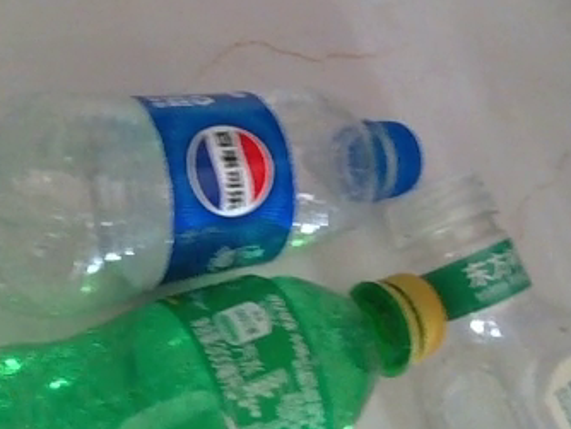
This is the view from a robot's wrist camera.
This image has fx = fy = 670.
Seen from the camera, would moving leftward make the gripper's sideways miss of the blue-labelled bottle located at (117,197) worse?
no

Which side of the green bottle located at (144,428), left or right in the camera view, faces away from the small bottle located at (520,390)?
left

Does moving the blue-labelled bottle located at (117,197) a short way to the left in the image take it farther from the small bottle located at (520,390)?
yes

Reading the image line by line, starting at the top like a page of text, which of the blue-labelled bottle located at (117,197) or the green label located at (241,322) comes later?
the green label

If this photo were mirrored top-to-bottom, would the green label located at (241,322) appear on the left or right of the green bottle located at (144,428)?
right

